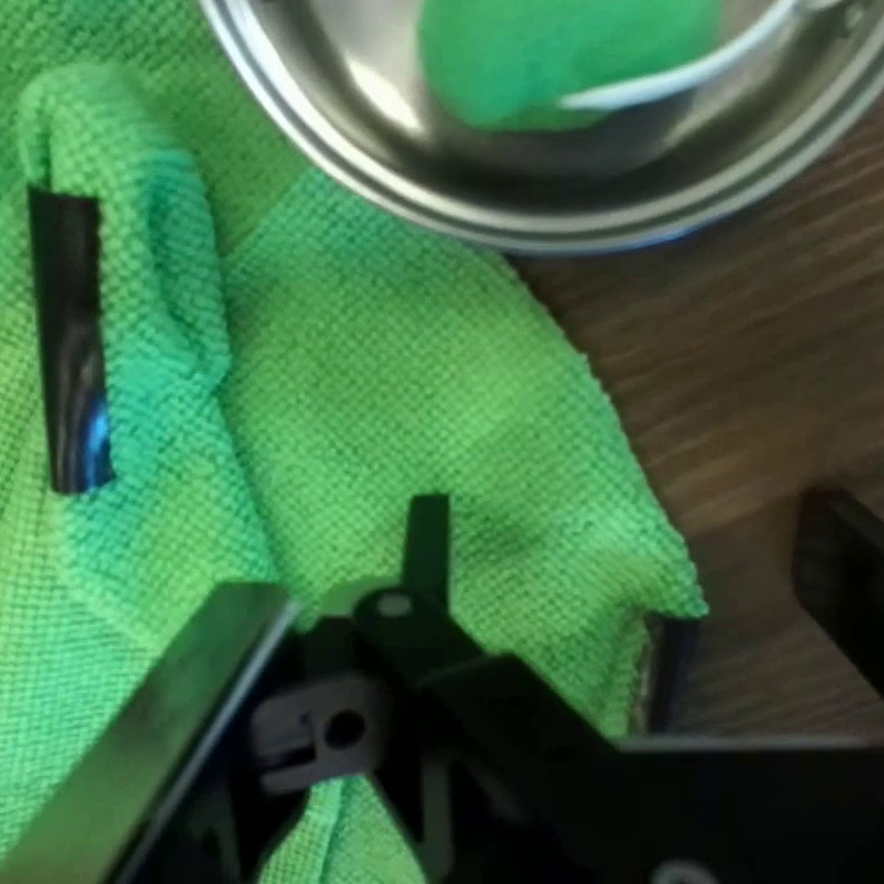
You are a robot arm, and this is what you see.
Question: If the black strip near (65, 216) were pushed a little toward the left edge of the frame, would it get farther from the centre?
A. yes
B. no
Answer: A.

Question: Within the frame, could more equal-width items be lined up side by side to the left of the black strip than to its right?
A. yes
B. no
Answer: B.

